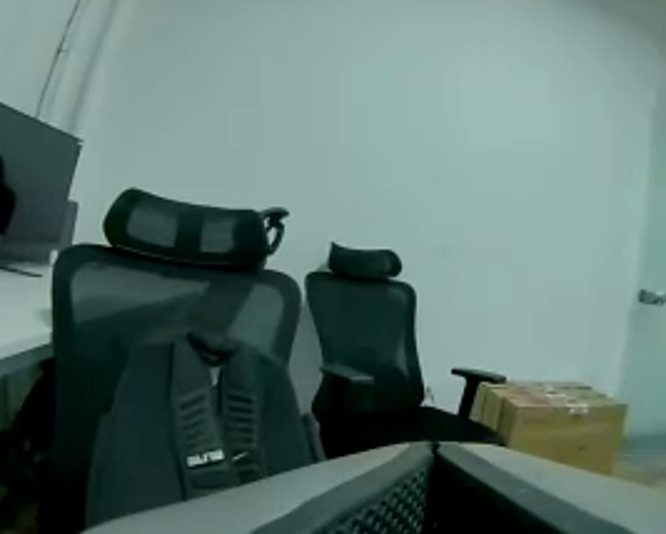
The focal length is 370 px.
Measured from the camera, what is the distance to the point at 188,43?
1.81 metres

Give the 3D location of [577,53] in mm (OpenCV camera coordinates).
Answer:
(1563, -1477, 1971)

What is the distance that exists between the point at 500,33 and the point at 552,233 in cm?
130.7

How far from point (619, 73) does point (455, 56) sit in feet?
4.24

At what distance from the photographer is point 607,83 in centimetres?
197.4

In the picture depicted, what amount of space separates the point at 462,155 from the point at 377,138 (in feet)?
1.60

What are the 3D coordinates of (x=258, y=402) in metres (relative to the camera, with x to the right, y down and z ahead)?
(-0.144, 0.249, 0.692)

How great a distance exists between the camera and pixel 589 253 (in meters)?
1.97

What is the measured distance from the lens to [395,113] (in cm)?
195.2

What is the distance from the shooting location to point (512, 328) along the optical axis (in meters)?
1.99

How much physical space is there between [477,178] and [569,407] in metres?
1.35

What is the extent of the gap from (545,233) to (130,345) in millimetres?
2083

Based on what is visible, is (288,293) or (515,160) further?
(515,160)

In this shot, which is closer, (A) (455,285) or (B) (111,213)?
(B) (111,213)

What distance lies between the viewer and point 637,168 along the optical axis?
197.1 centimetres

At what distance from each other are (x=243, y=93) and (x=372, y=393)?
63.10 inches

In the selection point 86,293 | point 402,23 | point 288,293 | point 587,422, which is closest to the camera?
point 86,293

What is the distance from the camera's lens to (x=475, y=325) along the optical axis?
1.99m

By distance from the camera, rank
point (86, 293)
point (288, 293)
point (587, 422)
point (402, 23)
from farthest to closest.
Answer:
point (402, 23), point (587, 422), point (288, 293), point (86, 293)

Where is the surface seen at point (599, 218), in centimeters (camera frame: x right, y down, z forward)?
(166.3, -32.0, 197.3)

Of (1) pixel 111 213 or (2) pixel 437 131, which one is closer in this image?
(1) pixel 111 213

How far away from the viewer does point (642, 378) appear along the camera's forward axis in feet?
6.16

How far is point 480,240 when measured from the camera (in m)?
1.98
